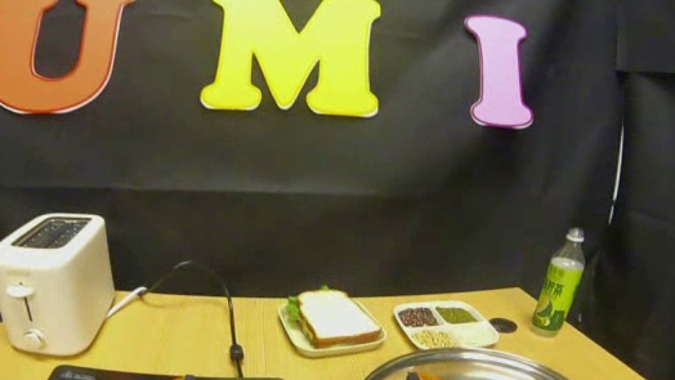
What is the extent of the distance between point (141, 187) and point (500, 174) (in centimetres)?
73.2

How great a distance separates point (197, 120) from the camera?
0.706 metres

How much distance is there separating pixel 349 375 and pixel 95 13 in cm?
81.3

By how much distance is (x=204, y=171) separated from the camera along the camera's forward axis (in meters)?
0.724

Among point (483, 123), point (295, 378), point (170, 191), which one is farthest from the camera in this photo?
point (483, 123)

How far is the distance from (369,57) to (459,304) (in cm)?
55.3

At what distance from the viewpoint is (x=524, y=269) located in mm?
865

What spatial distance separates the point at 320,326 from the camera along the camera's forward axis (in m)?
0.537

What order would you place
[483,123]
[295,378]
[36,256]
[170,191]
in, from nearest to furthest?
[36,256] < [295,378] < [170,191] < [483,123]

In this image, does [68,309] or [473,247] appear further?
[473,247]

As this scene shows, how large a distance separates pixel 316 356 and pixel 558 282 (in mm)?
379

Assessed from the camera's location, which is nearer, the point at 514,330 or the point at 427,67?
the point at 514,330

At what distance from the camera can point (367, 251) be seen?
82.9 cm

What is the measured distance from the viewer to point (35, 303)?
0.371 metres

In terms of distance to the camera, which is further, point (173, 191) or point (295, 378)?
point (173, 191)

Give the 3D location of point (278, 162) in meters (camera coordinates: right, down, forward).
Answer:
(-0.109, -0.058, 0.760)

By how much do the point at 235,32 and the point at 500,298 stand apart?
754 mm

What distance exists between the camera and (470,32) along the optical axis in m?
0.812

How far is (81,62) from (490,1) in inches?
34.43

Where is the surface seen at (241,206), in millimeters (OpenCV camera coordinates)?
(-179, 35, 752)

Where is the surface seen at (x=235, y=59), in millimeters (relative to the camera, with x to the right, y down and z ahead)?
(-186, -275, 711)

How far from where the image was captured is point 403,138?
2.659 feet

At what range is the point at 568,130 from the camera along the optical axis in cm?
86.9
